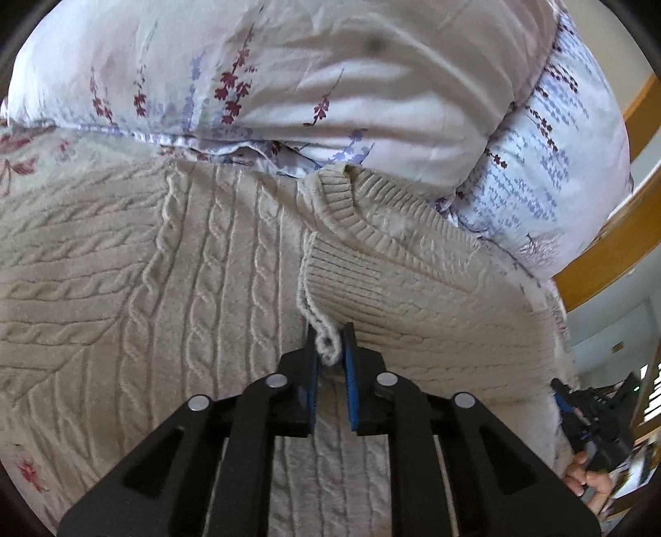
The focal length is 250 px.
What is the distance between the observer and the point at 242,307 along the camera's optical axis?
0.373 ft

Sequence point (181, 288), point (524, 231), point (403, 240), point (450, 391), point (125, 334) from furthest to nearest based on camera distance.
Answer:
1. point (524, 231)
2. point (403, 240)
3. point (450, 391)
4. point (181, 288)
5. point (125, 334)

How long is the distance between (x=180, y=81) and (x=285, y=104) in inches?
2.69

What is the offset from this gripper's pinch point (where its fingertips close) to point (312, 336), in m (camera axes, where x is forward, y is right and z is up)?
(-0.017, -0.007, 0.005)

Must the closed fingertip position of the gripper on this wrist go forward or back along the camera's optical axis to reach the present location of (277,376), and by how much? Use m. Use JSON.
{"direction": "back", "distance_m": 0.051}

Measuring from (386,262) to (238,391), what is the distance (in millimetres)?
127

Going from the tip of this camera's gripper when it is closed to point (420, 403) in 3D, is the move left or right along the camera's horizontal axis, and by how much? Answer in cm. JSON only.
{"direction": "right", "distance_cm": 2.8}

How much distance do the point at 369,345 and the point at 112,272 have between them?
13.9cm

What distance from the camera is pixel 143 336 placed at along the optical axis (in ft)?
0.275

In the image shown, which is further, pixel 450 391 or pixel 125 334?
pixel 450 391

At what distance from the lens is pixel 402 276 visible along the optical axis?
0.577 feet

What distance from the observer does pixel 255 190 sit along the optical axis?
0.150m

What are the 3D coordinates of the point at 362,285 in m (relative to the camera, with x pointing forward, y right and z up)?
(0.154, 0.021, -0.009)

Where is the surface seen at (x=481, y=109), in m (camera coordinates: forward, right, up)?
(0.161, 0.136, 0.144)

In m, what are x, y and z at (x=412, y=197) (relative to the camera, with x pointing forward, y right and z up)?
(0.204, 0.072, 0.063)

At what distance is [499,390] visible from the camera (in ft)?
0.525

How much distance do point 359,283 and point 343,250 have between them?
0.93 inches

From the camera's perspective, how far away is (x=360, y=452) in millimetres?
100

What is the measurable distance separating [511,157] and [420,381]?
265 millimetres

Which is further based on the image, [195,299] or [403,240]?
[403,240]

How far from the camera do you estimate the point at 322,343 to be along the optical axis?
4.36 inches

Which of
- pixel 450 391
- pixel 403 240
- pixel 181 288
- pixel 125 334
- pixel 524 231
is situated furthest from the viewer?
pixel 524 231

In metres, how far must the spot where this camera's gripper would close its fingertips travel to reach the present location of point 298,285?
0.032

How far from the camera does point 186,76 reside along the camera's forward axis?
9.6 centimetres

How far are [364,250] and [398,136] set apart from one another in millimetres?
86

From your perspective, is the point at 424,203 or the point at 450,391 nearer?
the point at 450,391

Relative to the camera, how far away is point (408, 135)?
15.7 centimetres
